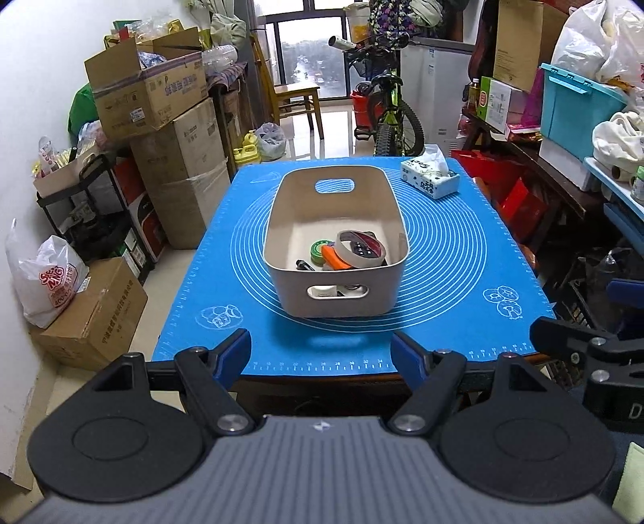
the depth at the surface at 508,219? 39.5 inches
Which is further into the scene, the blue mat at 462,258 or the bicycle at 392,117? The bicycle
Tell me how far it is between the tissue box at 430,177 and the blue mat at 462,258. 9.2 inches
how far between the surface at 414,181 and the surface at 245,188 17.6 inches
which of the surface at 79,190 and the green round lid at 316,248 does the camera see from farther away The surface at 79,190
